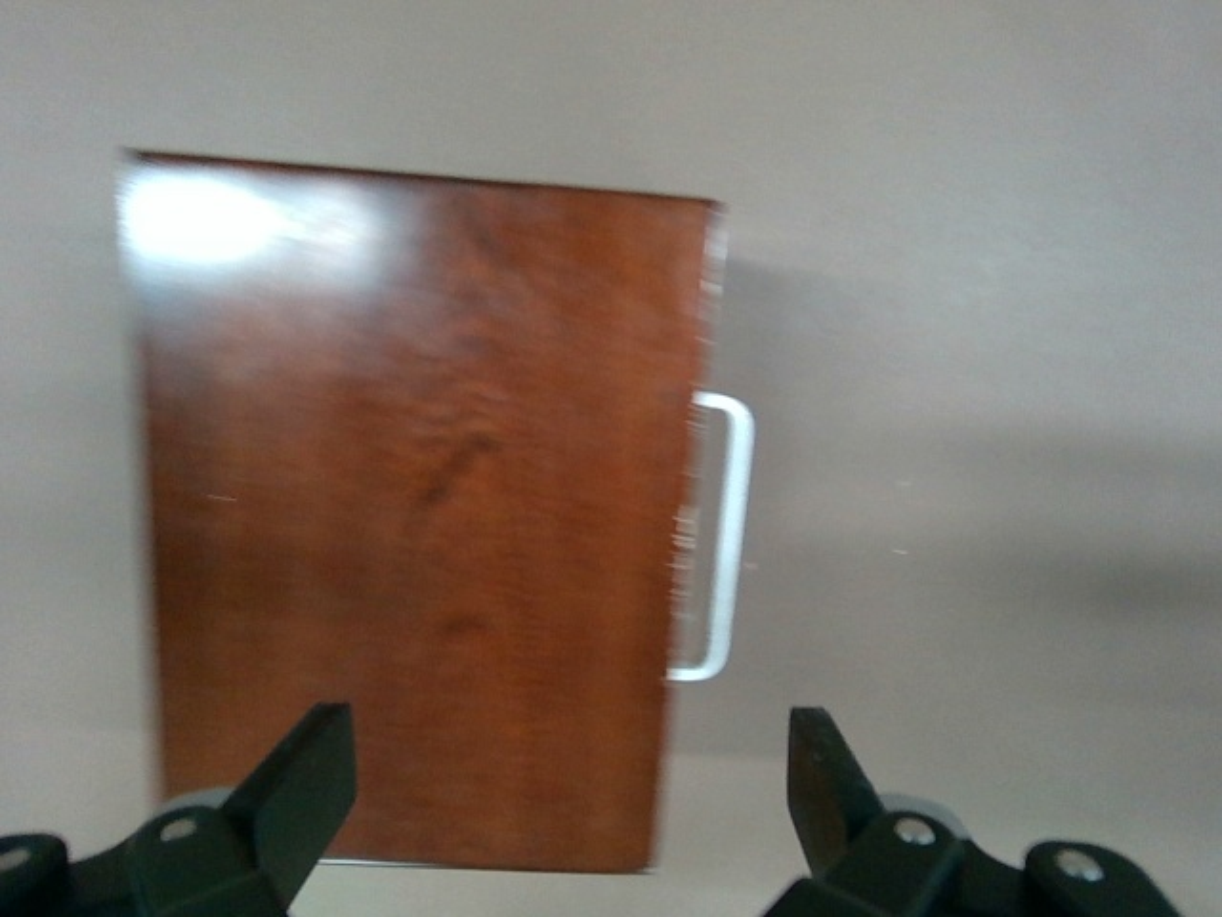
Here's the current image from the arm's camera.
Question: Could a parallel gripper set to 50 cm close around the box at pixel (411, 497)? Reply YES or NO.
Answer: YES.

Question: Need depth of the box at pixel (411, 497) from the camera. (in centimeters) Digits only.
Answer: 34.5

